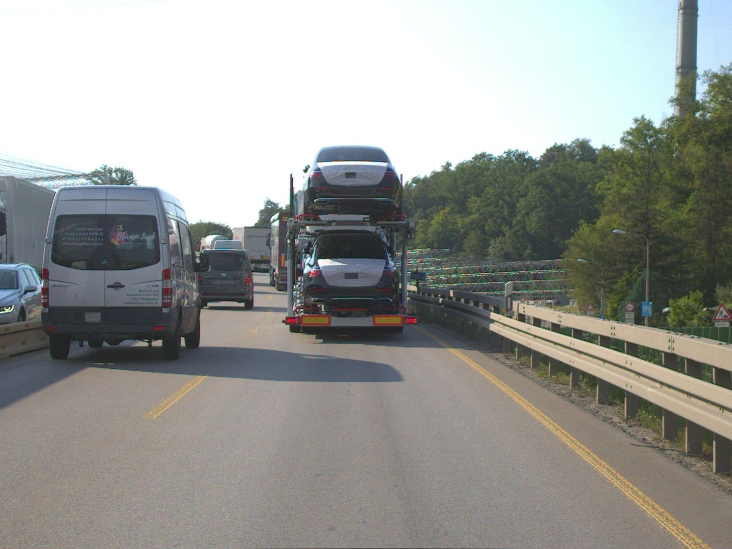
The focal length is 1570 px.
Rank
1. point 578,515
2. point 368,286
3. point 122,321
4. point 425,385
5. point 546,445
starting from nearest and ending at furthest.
point 578,515 < point 546,445 < point 425,385 < point 122,321 < point 368,286

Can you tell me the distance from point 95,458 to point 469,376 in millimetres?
9365

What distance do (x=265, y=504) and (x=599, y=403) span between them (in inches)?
310

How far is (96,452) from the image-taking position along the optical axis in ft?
39.9

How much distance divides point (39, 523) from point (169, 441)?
13.0 feet

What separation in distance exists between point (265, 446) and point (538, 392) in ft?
20.5

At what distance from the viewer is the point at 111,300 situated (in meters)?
22.5

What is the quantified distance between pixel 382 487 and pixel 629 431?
4.25 m

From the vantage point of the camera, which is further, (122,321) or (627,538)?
(122,321)

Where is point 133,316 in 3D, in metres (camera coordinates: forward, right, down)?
(22.43, -3.32, 0.60)

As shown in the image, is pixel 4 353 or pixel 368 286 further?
pixel 368 286

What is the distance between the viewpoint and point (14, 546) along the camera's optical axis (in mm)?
8258

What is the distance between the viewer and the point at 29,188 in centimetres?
4650

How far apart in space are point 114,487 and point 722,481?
13.9 ft

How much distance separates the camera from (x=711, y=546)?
833cm

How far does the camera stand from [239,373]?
2097 cm

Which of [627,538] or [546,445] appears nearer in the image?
[627,538]

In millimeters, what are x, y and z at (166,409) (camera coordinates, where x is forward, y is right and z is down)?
(15645, -1987, 1341)

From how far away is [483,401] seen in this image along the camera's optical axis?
663 inches

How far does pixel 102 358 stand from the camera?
23635mm

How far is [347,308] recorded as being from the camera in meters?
30.7

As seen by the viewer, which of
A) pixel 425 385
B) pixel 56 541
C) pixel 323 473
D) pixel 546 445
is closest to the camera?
pixel 56 541

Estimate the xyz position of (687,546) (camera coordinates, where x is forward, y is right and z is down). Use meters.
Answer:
(8.31, 1.71, 1.43)
